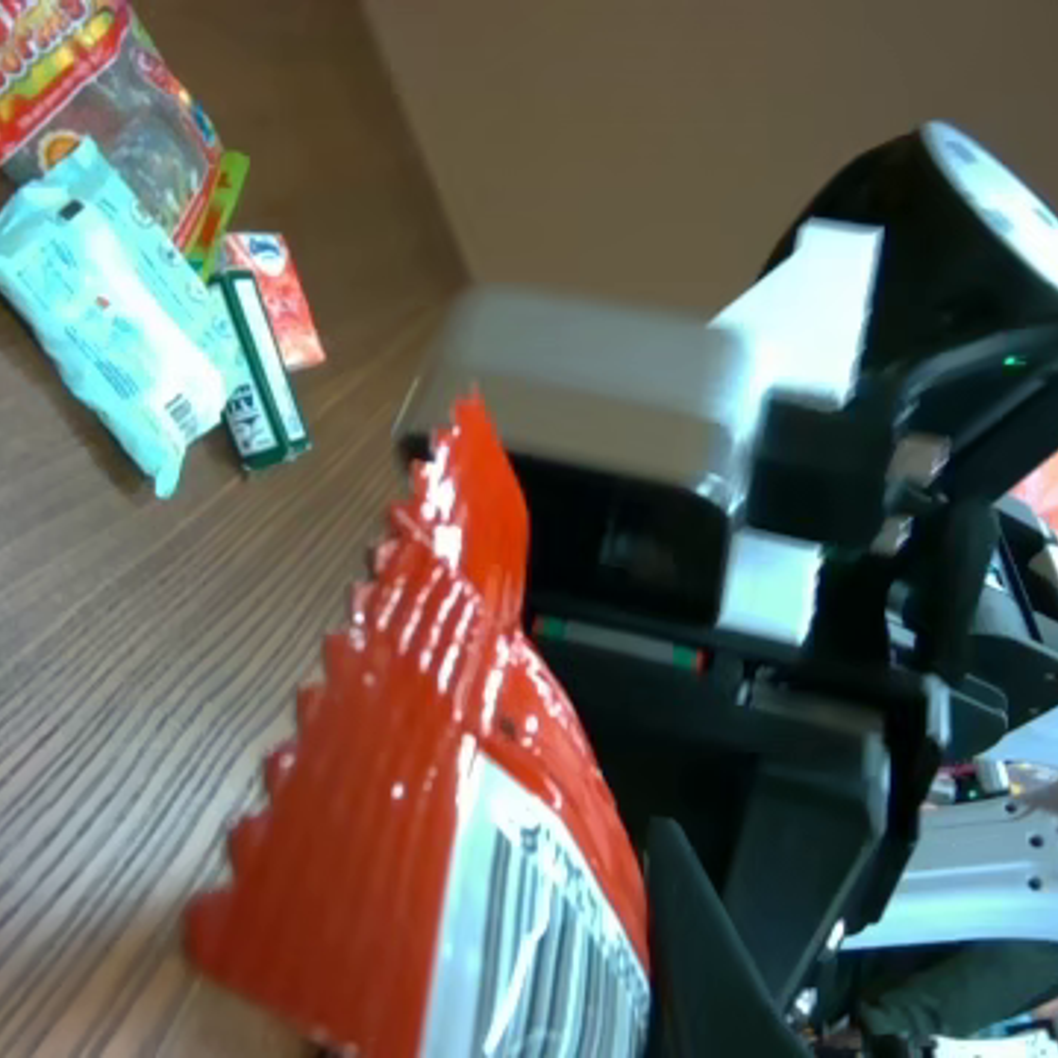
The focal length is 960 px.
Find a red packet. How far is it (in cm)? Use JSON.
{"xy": [257, 251], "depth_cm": 49.0}
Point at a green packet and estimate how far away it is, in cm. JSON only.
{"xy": [263, 407], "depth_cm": 46.6}
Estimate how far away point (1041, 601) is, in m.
0.27
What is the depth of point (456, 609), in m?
0.07
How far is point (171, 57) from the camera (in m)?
0.51
